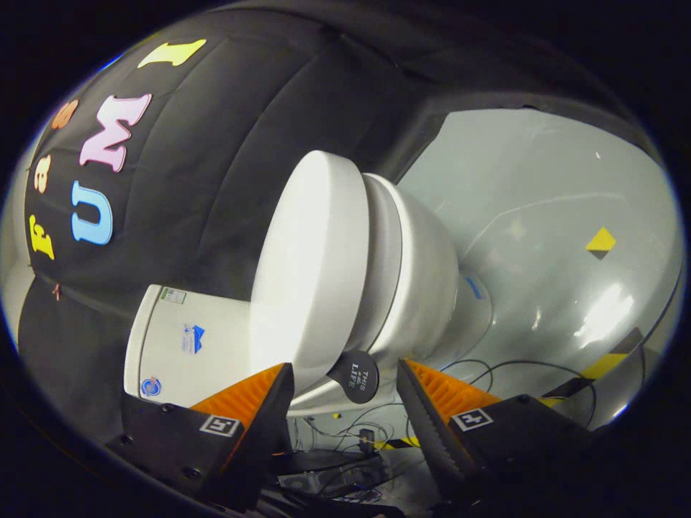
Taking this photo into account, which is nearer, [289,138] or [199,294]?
[199,294]

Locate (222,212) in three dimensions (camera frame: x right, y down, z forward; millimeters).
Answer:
(-436, -194, 747)

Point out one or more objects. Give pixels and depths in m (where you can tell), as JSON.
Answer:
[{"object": "toilet", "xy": [381, 280], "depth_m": 0.180}, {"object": "booth wall", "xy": [224, 144], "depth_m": 0.587}, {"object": "lid", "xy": [310, 273]}]

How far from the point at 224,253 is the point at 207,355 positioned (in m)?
0.581

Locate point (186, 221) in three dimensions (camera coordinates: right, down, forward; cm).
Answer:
(-57.9, -16.2, 70.9)

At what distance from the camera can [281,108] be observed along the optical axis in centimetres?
57.2

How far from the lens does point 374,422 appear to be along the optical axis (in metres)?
0.539

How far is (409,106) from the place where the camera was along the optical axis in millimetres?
688

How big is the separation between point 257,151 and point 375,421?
1028 mm

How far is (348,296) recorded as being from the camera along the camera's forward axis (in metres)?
0.165

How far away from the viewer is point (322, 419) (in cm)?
71.8

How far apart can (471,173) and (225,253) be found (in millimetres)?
922

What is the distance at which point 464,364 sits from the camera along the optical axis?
1.351ft

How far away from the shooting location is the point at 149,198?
58.6 cm

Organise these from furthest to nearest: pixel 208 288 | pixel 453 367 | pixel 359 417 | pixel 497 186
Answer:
pixel 208 288 > pixel 359 417 > pixel 497 186 > pixel 453 367

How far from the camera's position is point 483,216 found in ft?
1.627

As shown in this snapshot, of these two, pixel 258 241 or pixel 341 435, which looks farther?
pixel 258 241

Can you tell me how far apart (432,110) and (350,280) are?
0.949 metres
